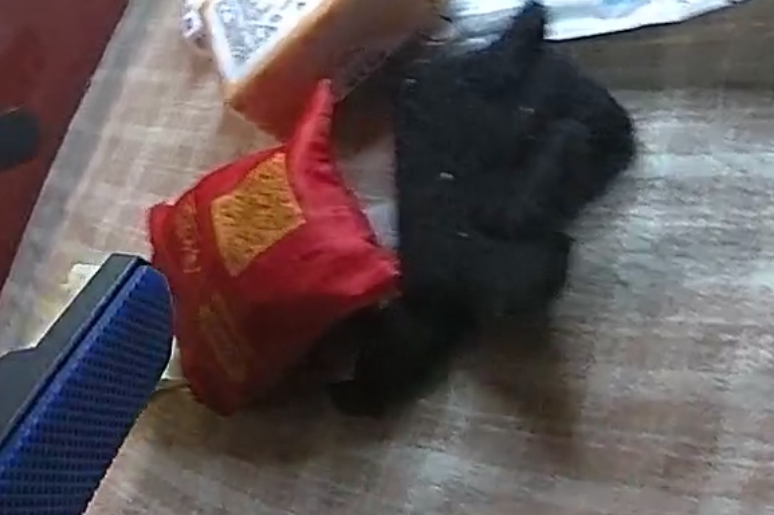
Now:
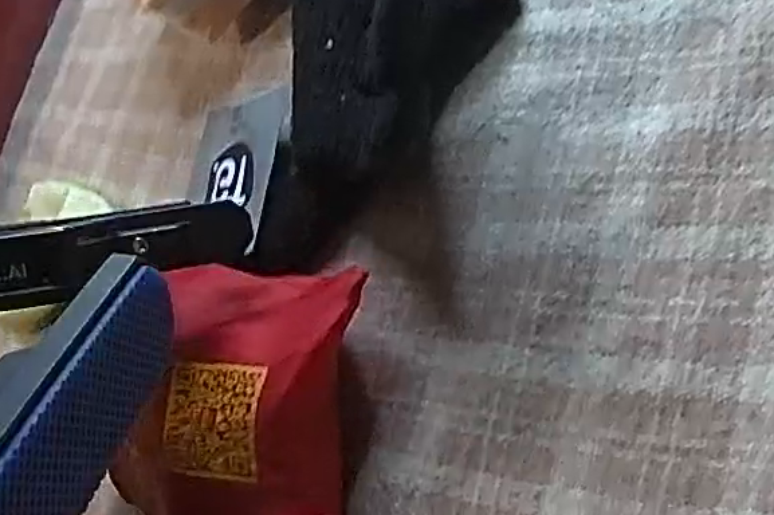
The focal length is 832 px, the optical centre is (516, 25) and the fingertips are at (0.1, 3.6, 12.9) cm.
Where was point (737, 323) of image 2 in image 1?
out of view
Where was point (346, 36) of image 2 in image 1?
[468, 173]
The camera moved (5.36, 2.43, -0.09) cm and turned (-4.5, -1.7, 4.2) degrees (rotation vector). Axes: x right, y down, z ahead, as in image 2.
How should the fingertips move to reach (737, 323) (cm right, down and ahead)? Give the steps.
Same point in image 1: out of view, so can't triangulate
Estimated depth ≈ 20.3 cm
Right of the camera ≈ 5.8 cm
Down from the camera ≈ 7.8 cm
Offset = (right, down, depth) − fingertips = (5.8, 7.8, 20.3) − (0.1, 3.6, 12.9) = (5.7, 4.2, 7.4) cm
Would closing now pinch that exact spot? no
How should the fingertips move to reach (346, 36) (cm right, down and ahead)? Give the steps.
Same point in image 1: (468, 173)
Lens distortion: small
Without the rotation = (468, 173) rotated by (4.5, 1.7, -4.2) degrees = (502, 108)
Shift in x = 502 − 346 = 156 px
Pixels from centre = 502 − 516 = -14 px
Depth = (focal length × move right − pixels from centre × move ahead) ÷ shift = (832 × 5.36 − (-14) × (-0.09)) ÷ 156 = (4459.52 − 1.26) ÷ 156 = 4458.26 ÷ 156 = 28.6 cm
Right of the camera = (x − centre x) × depth ÷ focal length = (346 − 516) × 28.6 ÷ 832 = -5.8 cm
Down from the camera = (y − centre y) × depth ÷ focal length = (36 − 25) × 28.6 ÷ 832 = 0.4 cm
Offset = (right, down, depth) − fingertips = (-5.8, 0.4, 28.6) − (0.1, 3.6, 12.9) = (-5.9, -3.2, 15.7) cm
Would closing now pinch that exact spot? no
